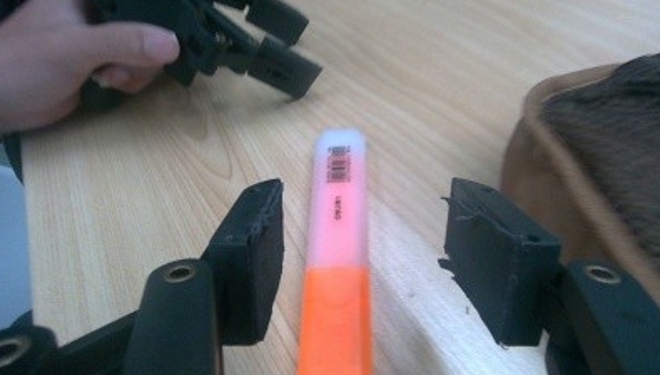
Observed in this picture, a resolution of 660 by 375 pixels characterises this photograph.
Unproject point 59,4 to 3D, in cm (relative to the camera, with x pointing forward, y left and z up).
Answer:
(19.1, 14.2, 9.6)

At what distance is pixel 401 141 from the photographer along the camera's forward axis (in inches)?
7.74

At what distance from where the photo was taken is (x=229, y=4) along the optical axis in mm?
247

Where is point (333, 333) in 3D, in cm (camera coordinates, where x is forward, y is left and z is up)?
(12.3, -0.1, -5.0)

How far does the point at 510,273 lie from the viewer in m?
0.071

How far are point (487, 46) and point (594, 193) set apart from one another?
0.167 m

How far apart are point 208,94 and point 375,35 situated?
0.426ft

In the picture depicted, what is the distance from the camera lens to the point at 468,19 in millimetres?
274

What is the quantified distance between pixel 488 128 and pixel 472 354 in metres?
0.120

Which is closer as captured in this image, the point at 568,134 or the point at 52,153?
the point at 568,134

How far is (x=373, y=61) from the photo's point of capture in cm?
25.0

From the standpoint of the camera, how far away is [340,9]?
1.008 feet

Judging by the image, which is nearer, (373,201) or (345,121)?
(373,201)

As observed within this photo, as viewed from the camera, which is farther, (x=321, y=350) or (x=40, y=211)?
(x=40, y=211)

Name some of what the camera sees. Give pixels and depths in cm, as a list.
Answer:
- case (617, 176): 11.5 cm
- orange highlighter (338, 261): 14.0 cm

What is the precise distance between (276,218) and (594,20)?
288 mm

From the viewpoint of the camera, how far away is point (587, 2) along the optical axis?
0.270 metres

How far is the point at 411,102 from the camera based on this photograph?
0.216m
